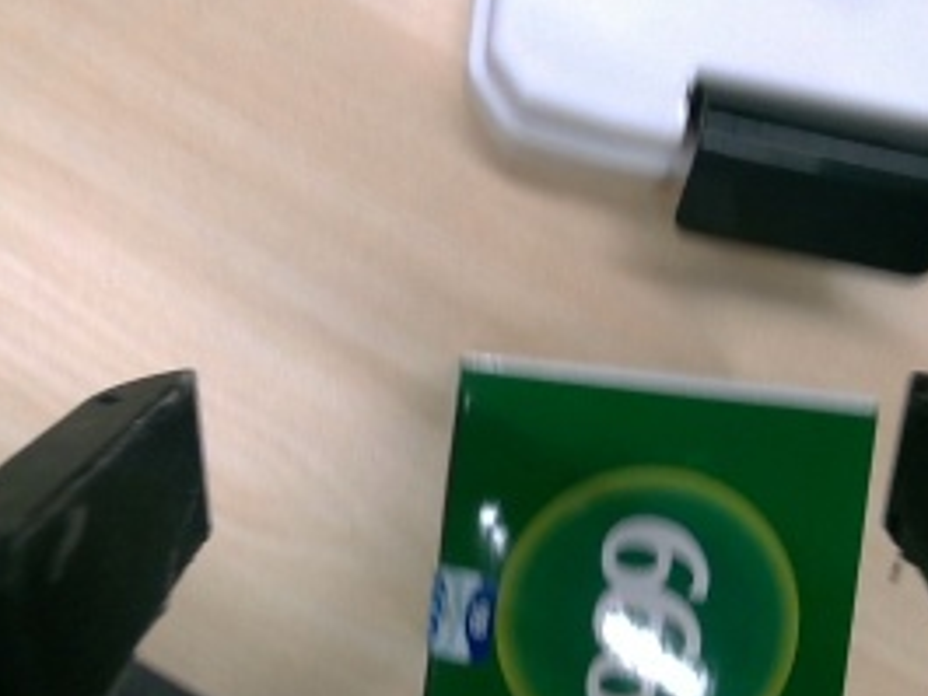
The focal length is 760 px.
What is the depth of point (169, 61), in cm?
20.8
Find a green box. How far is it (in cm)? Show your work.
Position in the image: (653, 533)
Opposite edges: (443, 560), (851, 605)
Size in the image = sqrt((851 - 443)^2 + (605 - 560)^2) = 410 px
Physical size: about 7.3 cm
Distance = focal length * physical size / size in the image = 760 * 7.3 / 410 = 13.5 cm
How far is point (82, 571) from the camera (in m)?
0.07
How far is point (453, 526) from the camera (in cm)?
13.5
